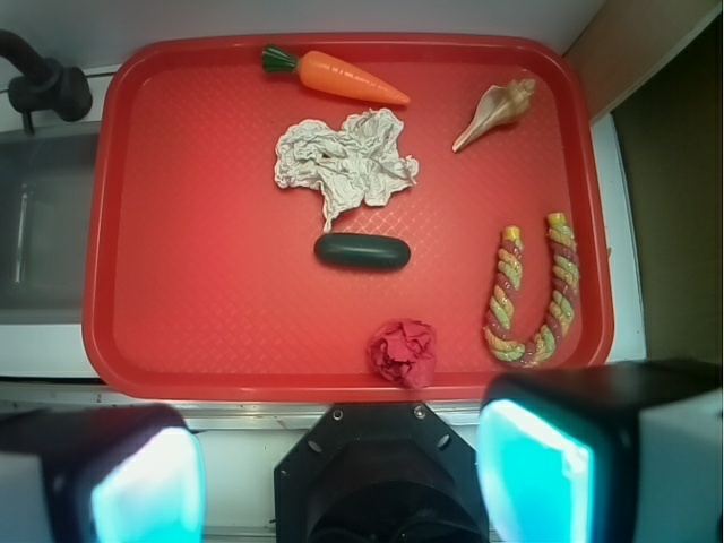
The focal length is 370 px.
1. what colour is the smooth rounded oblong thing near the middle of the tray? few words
dark green
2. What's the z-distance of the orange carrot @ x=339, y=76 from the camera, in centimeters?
29.8
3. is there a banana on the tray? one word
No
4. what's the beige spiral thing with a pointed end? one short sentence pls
It's a seashell.
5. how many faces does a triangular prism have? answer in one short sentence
A triangular prism has five faces.
